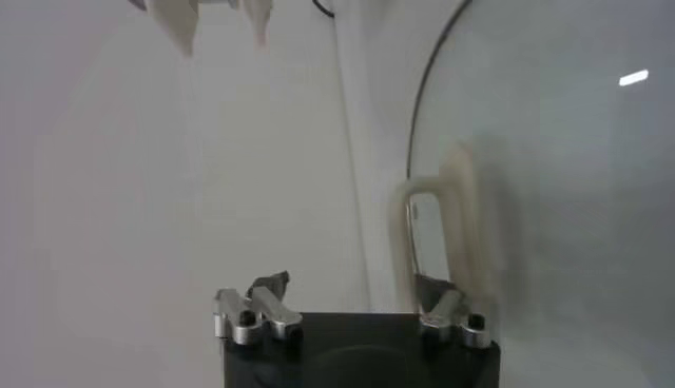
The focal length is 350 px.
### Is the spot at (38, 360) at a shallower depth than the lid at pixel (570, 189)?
no

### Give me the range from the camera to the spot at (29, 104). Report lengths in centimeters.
About 51.3 cm.

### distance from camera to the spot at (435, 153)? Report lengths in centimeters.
It's roughly 28.1 cm from the lens.

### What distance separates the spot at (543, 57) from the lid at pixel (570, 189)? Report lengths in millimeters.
About 63 mm.

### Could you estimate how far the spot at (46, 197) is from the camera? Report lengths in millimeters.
514 mm from the camera.

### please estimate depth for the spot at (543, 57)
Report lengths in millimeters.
161 mm or so.

